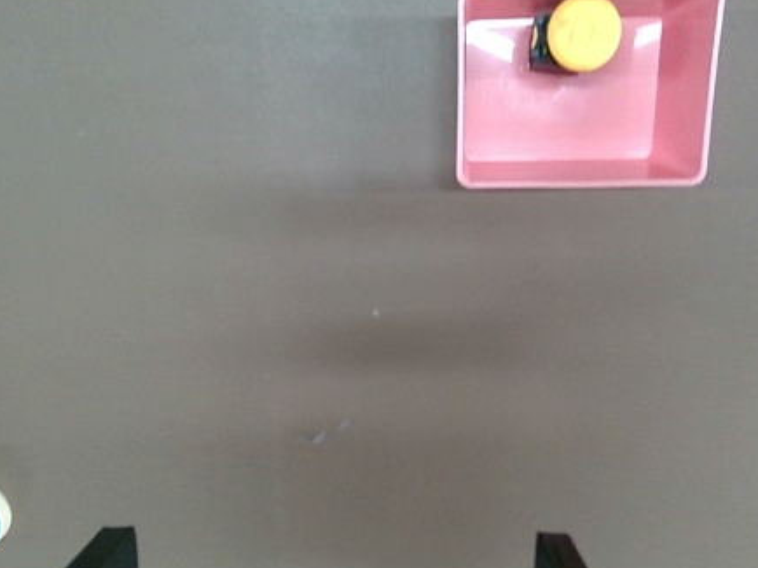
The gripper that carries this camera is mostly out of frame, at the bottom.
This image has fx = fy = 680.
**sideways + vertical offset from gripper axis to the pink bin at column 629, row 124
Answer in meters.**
right: 0.176 meters; up: 0.144 meters

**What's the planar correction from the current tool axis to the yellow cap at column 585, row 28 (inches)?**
right: 4.7 inches; up: 7.2 inches

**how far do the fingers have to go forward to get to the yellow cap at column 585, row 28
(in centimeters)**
21.6 centimeters

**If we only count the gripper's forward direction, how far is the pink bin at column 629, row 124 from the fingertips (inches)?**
11.9 inches

